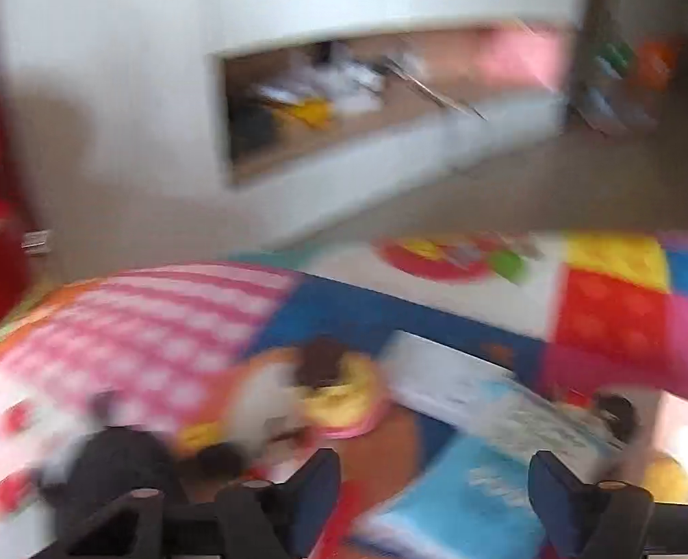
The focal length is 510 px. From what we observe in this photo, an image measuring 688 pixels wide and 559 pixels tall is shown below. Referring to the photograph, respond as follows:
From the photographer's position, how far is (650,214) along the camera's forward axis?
5.047 feet

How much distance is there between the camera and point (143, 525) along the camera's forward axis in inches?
2.84

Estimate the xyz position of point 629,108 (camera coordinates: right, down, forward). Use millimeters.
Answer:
(1568, -1029, 2476)

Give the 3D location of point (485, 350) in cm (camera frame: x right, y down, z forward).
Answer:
(9.6, 4.8, 33.6)

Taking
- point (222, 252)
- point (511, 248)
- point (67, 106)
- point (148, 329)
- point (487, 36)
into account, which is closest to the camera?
point (148, 329)

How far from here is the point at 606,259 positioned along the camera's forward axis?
15.91 inches

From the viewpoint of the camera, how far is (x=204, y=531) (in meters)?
0.079

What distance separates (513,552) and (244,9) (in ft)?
3.684

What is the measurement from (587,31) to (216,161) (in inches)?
73.69

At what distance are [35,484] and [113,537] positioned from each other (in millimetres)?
255

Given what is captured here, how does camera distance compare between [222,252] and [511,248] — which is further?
[222,252]

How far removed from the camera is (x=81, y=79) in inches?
32.58

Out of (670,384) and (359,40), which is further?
(359,40)

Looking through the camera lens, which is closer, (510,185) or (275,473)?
(275,473)

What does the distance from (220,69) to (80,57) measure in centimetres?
39.7

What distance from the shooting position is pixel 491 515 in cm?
19.1

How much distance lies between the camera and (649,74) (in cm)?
321.3

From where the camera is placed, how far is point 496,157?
6.025 feet

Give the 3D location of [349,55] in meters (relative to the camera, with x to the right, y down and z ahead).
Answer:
(-0.005, -0.741, 1.586)

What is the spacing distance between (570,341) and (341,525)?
208 millimetres

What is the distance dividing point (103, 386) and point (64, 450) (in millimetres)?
54

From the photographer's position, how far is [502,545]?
179 mm

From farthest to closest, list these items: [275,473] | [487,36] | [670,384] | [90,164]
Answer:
[487,36] > [90,164] > [670,384] > [275,473]
